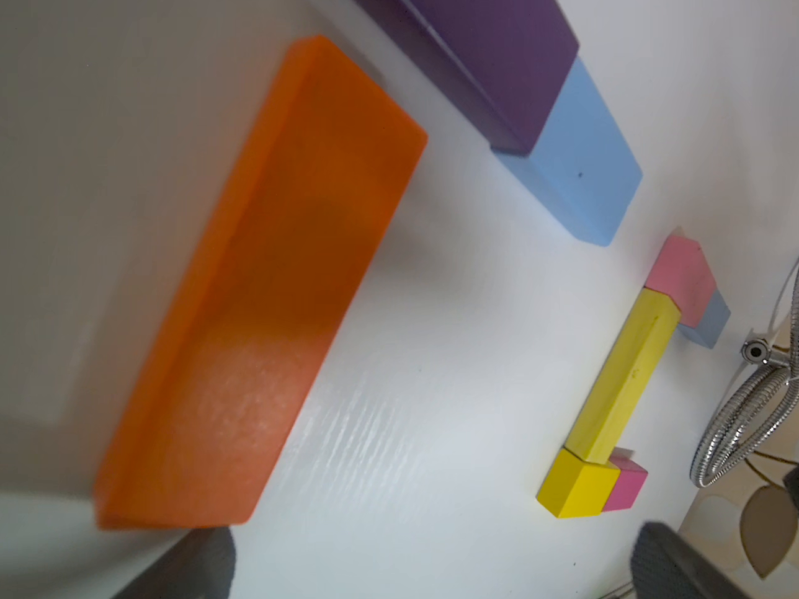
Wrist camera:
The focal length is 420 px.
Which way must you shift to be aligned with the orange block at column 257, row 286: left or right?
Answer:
Left, that's it.
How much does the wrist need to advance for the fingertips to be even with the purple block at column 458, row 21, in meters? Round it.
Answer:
0.03 m ahead.
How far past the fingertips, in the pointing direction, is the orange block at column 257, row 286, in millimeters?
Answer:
Roughly 8 mm.
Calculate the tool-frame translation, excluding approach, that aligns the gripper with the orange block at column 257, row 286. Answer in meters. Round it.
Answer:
The gripper should go 0.03 m left and 0.06 m up.
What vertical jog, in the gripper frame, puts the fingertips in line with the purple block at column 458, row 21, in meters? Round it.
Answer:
The gripper's vertical error to the purple block at column 458, row 21, expressed in its own frame, is 0.10 m up.
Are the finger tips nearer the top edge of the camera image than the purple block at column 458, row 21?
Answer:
No.
